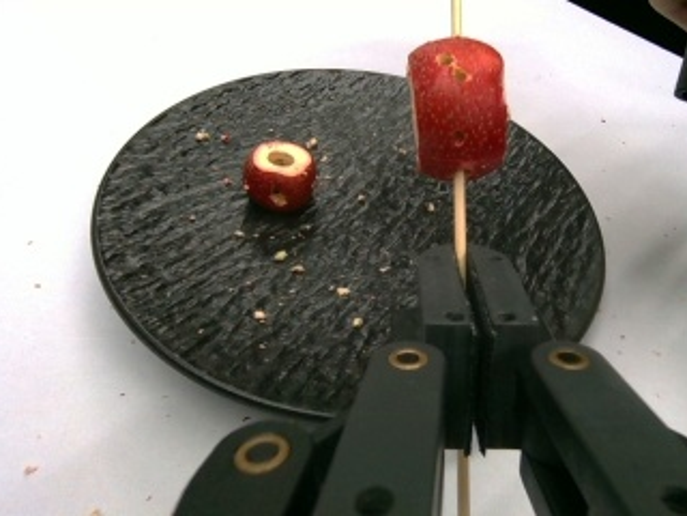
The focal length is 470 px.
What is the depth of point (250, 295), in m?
0.166
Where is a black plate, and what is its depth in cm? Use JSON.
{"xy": [187, 241], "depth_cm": 17.6}
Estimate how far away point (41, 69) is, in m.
0.258
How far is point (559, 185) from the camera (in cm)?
23.0
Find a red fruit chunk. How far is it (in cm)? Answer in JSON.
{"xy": [456, 67], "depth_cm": 8.4}
